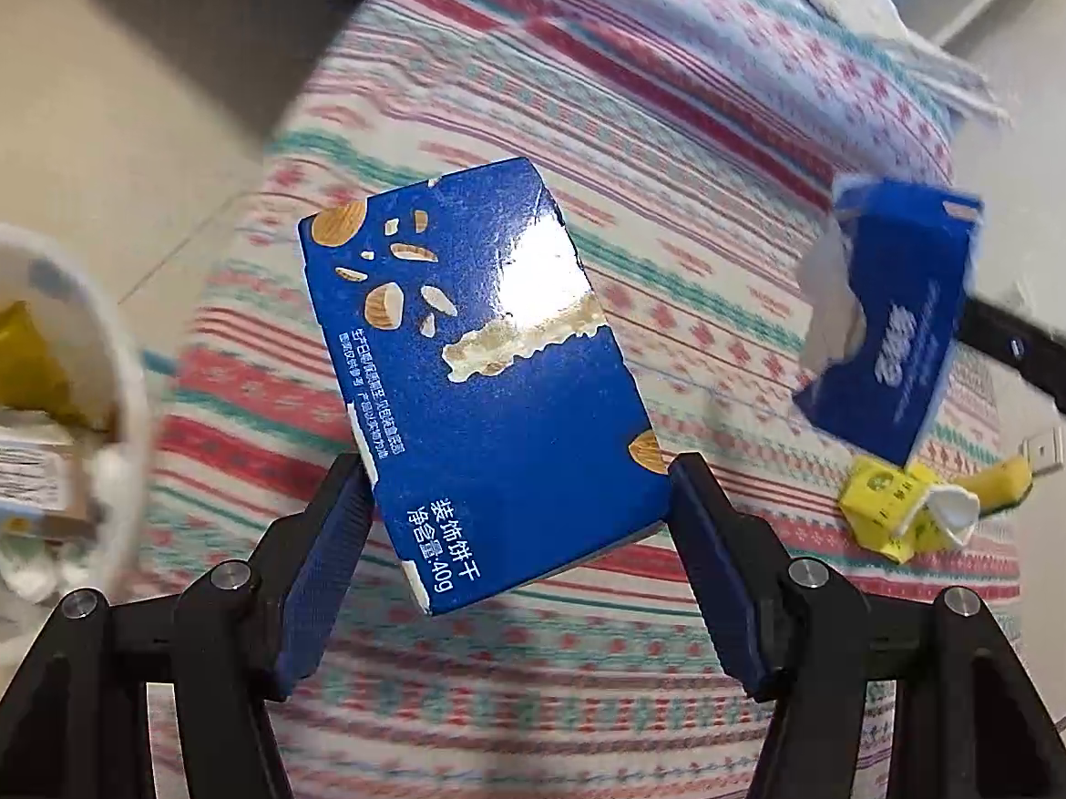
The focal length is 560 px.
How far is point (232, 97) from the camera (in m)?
0.608
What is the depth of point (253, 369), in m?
0.192
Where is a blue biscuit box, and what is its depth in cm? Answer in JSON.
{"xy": [502, 430], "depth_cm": 9.7}
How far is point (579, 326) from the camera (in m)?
0.107
